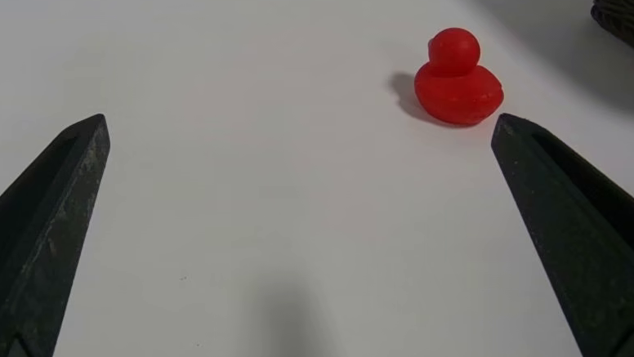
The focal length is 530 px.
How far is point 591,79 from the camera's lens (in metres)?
0.348

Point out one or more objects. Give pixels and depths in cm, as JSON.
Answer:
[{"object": "red duck", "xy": [457, 78], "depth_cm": 30.1}]

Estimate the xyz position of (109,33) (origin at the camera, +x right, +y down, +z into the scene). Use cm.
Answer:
(-15.2, -10.6, 36.4)

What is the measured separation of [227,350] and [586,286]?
150mm

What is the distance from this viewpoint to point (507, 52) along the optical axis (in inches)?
14.45

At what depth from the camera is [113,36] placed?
1.188ft

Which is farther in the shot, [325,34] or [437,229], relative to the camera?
[325,34]

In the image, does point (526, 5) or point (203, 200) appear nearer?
point (203, 200)

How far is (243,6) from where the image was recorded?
15.56 inches

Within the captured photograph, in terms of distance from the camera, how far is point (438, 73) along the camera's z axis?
0.995 ft

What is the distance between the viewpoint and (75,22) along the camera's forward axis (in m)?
0.373

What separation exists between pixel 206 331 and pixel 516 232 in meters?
0.150

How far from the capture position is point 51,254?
83 millimetres

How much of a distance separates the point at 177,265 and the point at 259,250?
3.8 centimetres

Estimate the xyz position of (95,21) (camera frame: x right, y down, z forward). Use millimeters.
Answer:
(-168, -119, 376)

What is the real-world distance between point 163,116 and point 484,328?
20.1 centimetres

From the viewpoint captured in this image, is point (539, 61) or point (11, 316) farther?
point (539, 61)

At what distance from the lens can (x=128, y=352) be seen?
8.13 inches
